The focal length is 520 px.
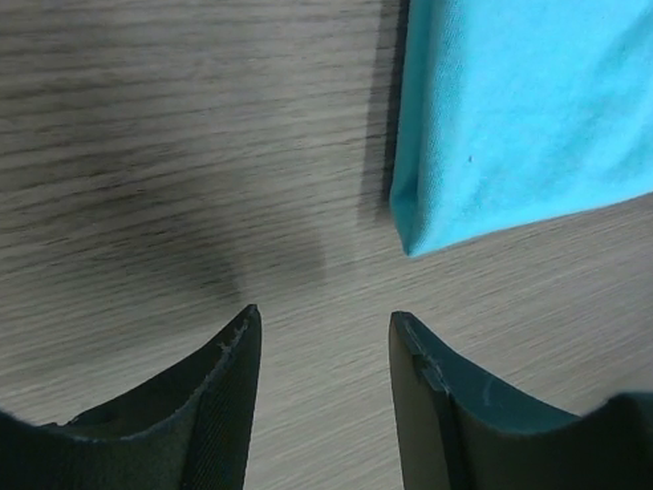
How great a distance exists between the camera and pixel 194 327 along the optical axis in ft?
0.500

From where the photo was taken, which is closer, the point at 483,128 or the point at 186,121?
the point at 186,121

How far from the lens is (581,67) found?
16.5cm

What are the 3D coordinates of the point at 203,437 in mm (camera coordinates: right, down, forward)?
(-18, 29, 77)

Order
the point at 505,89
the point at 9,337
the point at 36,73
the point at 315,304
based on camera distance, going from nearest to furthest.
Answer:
the point at 36,73, the point at 9,337, the point at 505,89, the point at 315,304

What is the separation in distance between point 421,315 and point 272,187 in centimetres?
8.5

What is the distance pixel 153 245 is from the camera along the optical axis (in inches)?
5.35

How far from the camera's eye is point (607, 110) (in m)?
0.176

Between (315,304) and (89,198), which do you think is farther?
(315,304)

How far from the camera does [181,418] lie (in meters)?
0.071

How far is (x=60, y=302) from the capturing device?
0.130 metres

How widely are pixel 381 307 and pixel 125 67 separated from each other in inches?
4.48

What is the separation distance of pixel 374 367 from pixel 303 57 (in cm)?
11.7

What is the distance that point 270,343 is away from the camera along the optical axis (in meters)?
0.169

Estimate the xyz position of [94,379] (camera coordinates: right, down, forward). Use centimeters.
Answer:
(-6.4, 3.7, 14.4)

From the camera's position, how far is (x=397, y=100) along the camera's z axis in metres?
0.152

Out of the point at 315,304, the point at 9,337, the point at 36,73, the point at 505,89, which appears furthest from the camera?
the point at 315,304

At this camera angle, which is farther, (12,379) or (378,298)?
(378,298)

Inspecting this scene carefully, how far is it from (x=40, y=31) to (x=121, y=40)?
1.5cm

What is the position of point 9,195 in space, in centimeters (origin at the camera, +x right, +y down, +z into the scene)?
(-6.9, -1.1, 11.5)

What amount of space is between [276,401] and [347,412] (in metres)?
0.035

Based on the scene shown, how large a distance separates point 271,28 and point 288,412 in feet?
0.418

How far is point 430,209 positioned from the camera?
0.486ft
